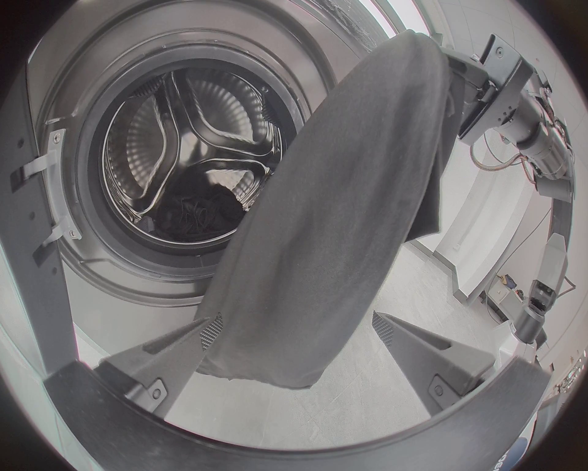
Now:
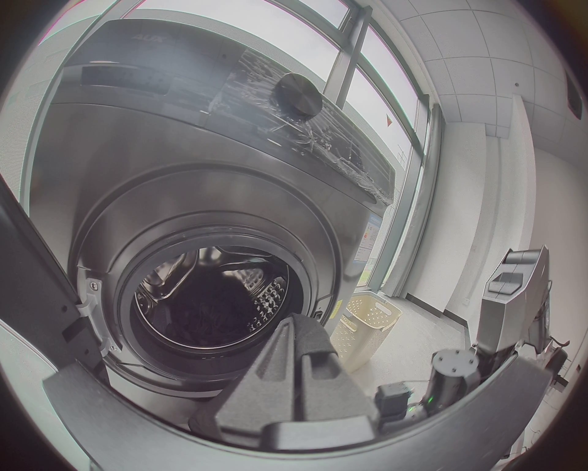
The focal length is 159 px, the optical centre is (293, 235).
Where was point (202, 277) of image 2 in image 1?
[185, 178]
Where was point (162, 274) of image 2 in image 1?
[142, 181]
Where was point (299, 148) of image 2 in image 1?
out of view
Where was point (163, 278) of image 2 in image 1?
[144, 187]
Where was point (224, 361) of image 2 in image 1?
[209, 254]
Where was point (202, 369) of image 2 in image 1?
[182, 263]
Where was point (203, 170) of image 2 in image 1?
out of view
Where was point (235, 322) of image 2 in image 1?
[224, 222]
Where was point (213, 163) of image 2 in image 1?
out of view
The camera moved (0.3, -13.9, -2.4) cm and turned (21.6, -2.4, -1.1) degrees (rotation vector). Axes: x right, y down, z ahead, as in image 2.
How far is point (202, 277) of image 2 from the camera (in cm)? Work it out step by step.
Match in image 1: (185, 178)
Lens distortion: too large to triangulate
Estimated depth: about 42.7 cm
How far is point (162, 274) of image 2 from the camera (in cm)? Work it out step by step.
Match in image 1: (142, 181)
Lens distortion: too large to triangulate
Estimated depth: about 38.2 cm
